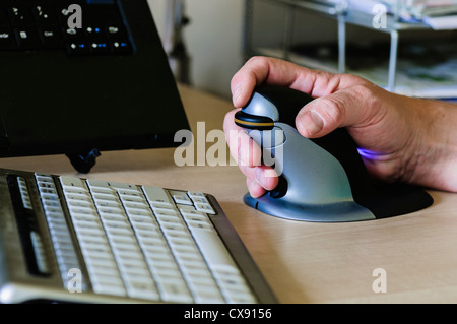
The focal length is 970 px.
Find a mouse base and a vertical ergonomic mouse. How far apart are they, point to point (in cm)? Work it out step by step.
Mouse base: at (348, 210), depth ~ 72.7 cm
Vertical ergonomic mouse: at (318, 168), depth ~ 72.2 cm
Gap across the image ~ 3.9 cm
Depth gap = 72.7 - 72.2 = 0.5 cm
Distance = sqrt(gap across the image**2 + depth gap**2) = sqrt(3.9**2 + 0.5**2) = 3.9 cm
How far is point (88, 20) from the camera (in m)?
0.84
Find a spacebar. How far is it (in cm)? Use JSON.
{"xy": [213, 250], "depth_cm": 62.4}
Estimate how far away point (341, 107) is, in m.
0.73
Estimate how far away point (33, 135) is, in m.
0.76
